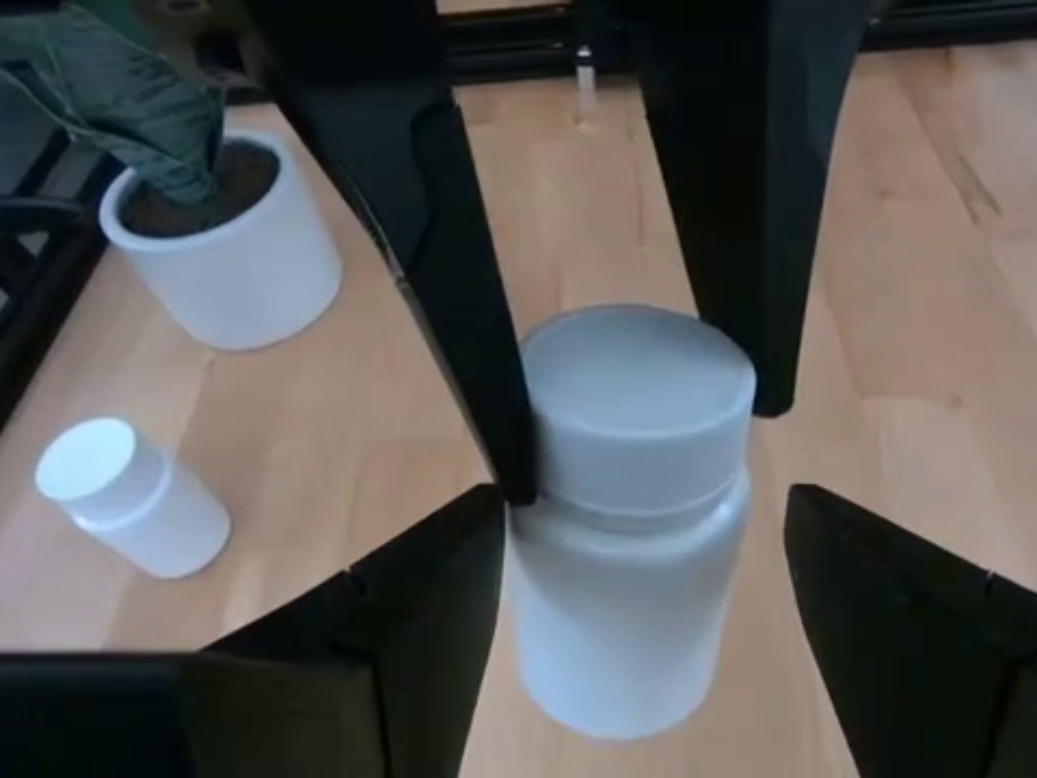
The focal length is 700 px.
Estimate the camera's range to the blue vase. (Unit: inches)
No blue vase visible
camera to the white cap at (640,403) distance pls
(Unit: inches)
3.7 inches
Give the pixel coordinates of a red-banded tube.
Not visible
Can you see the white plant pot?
Yes
